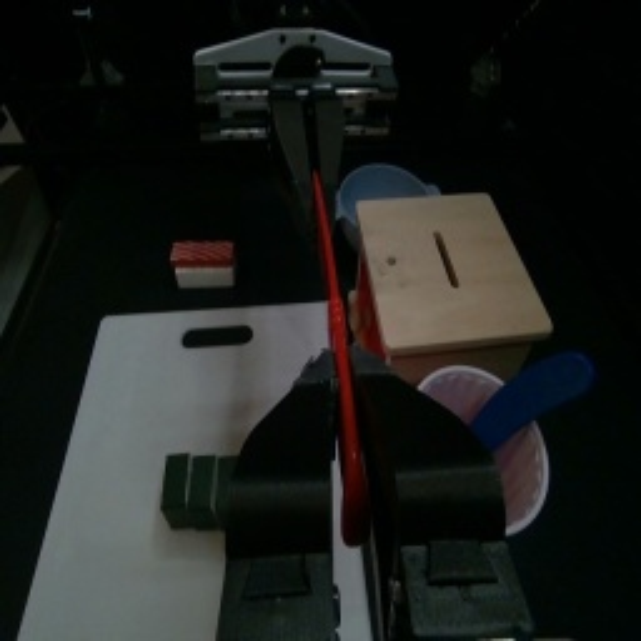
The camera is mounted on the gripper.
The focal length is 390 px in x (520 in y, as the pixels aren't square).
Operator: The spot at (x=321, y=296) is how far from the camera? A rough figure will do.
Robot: 44 centimetres
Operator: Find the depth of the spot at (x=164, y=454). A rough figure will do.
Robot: 34 centimetres
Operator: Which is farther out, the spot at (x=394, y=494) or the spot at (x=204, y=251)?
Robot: the spot at (x=204, y=251)
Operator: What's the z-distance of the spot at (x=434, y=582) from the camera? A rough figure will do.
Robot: 7 centimetres
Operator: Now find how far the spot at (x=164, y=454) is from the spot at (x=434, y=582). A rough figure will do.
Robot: 32 centimetres
